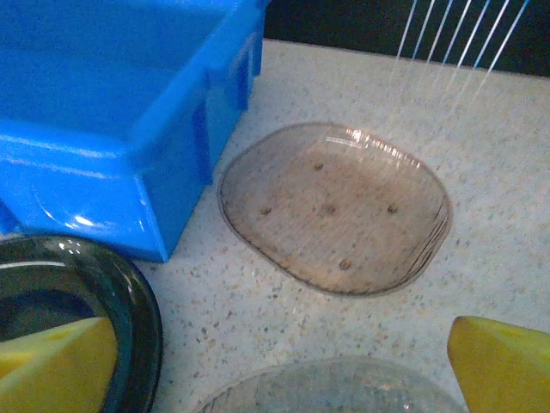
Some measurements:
**depth of pixel [174, 55]
Don't use digits.**
Thirty-four centimetres

**The translucent brownish plate @ [335, 206] and pixel [67, 305]: which is further from the camera?**
The translucent brownish plate @ [335, 206]

**Find the depth of pixel [6, 296]. Don't use digits.**
Eighteen centimetres

